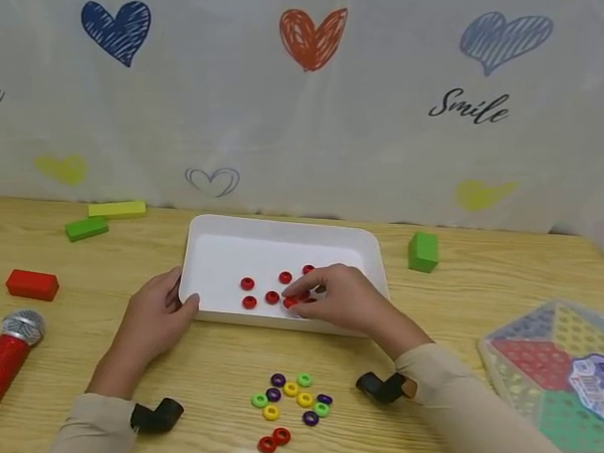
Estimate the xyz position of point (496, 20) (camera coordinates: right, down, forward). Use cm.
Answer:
(18.9, -23.2, 56.5)

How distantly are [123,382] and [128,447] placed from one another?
0.240 feet

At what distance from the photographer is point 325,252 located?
713 millimetres

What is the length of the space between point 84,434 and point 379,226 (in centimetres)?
58.3

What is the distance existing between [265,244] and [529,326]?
358mm

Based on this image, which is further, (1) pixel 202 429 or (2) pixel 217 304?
(2) pixel 217 304

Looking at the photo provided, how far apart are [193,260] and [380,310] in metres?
0.255

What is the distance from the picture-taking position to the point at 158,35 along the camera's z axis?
510mm

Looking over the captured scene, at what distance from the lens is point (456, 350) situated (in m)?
0.649

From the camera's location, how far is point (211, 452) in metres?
0.474

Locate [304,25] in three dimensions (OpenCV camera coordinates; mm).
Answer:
(-1, -232, 524)

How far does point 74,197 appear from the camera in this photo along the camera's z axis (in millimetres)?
693

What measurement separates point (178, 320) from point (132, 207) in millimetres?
281

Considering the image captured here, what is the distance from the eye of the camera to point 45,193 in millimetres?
675

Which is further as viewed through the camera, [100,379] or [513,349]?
[513,349]

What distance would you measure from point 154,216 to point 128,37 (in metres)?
0.304

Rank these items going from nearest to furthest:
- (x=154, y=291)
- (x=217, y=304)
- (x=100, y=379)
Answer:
(x=100, y=379) → (x=154, y=291) → (x=217, y=304)

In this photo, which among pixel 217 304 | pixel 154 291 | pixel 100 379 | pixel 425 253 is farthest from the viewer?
pixel 425 253

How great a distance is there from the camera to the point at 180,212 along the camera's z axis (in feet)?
2.447

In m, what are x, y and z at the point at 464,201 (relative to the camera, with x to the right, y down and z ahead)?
(0.239, -0.039, 0.805)

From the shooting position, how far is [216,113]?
23.70 inches

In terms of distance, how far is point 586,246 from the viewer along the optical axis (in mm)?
879

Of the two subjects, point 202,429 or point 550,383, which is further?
point 550,383
